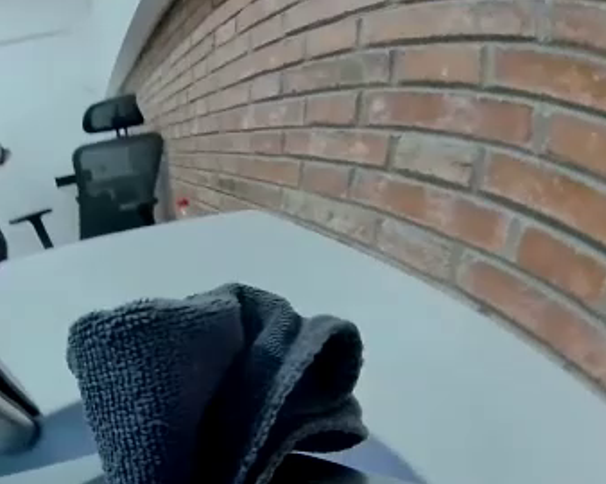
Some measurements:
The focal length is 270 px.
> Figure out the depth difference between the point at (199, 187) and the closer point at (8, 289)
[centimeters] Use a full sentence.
Taking the point at (8, 289) as the reference, the point at (199, 187) is farther away by 69.1 centimetres.
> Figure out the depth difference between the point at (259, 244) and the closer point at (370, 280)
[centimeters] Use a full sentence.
Taking the point at (370, 280) as the reference, the point at (259, 244) is farther away by 8.2 centimetres.
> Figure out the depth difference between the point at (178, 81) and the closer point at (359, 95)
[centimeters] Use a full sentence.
Taking the point at (359, 95) as the reference, the point at (178, 81) is farther away by 50.3 centimetres.
